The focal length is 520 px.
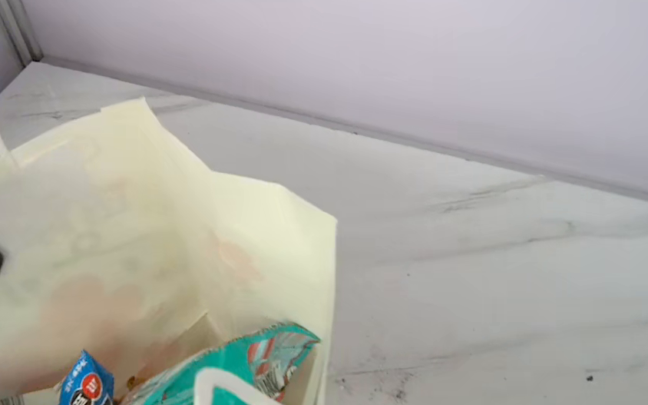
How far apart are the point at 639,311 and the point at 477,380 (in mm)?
148

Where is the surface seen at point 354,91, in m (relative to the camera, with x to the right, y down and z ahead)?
(0.027, -0.117, 0.615)

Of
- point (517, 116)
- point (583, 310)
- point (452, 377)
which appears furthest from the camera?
point (517, 116)

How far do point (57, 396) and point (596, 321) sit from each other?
1.405 ft

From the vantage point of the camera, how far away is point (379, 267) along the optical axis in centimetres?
50.7

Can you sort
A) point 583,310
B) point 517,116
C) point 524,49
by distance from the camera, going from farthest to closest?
point 517,116
point 524,49
point 583,310

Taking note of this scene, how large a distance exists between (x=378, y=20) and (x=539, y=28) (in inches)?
5.46

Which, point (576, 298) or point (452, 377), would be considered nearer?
point (452, 377)

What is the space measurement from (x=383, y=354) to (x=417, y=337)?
3.3cm

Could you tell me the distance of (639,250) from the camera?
20.88 inches

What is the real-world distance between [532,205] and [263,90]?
318 millimetres

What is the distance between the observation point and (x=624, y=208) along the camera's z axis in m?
0.559

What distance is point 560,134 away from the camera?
0.576m

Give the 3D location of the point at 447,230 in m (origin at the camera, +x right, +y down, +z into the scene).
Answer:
(0.110, 0.027, 0.537)

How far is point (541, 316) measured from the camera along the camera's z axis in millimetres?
484

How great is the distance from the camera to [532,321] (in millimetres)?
481

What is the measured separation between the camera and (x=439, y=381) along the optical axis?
0.443 meters

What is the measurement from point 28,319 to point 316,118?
1.512 ft

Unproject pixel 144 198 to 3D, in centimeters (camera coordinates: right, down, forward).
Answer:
(-9.7, -0.2, 26.4)

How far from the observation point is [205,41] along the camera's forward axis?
0.633 m

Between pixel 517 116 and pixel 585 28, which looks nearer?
pixel 585 28

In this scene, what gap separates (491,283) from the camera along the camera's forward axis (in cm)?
50.3

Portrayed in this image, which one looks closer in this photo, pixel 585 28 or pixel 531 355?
pixel 531 355
